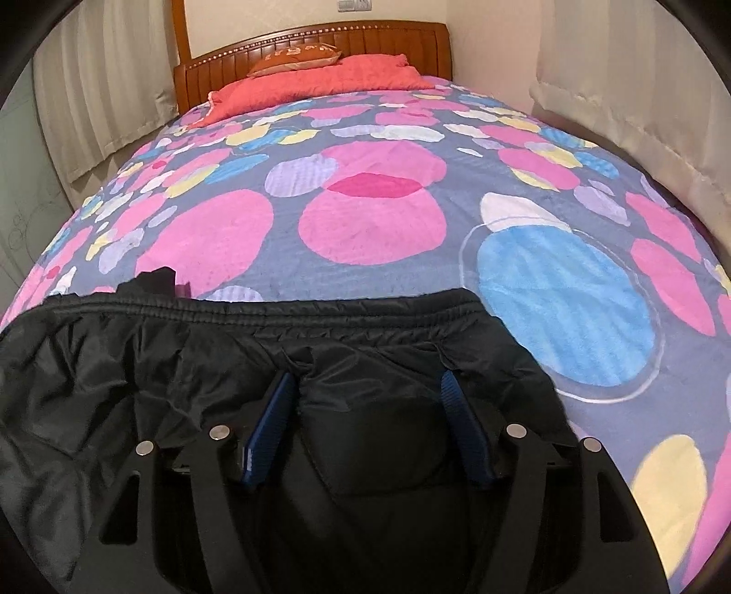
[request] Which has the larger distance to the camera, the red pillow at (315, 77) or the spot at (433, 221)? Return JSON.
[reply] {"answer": "red pillow at (315, 77)"}
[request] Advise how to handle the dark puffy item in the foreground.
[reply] Pinch the fabric firmly with both grippers and lift it slowly so it doesn't slip or snag.
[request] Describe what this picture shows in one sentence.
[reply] Two gripper fingertips press into a black puffy fabric item in front of a bed with a colorful dotted cover, red pillows and a wooden headboard.
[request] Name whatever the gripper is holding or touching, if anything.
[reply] black puffy fabric item
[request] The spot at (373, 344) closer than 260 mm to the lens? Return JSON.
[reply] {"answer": true}
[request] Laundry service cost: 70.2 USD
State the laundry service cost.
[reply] 70.2 USD
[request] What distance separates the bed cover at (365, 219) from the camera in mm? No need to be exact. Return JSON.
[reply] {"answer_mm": 211}
